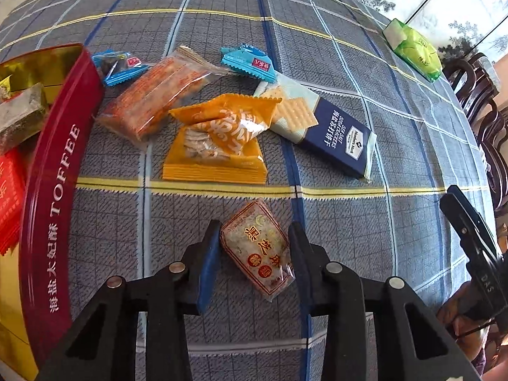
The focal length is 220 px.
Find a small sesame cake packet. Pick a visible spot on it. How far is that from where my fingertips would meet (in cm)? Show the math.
Where the fingertips would meet: pixel (256, 228), depth ≈ 13.1 cm
Small sesame cake packet: pixel (256, 251), depth ≈ 10.7 cm
Ahead = object depth - fingertip depth = 10.7 - 13.1 = -2.4 cm
Right of the fingertips ≈ 0.0 cm
Down from the fingertips ≈ 0.7 cm
Total distance = √(ahead² + right² + down²) = √((-2.4)² + 0.0² + 0.7²) = 2.5 cm
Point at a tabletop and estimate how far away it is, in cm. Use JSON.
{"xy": [345, 75], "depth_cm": 22.0}
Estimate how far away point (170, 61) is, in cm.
14.6
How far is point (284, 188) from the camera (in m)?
0.150
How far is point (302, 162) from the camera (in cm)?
16.3
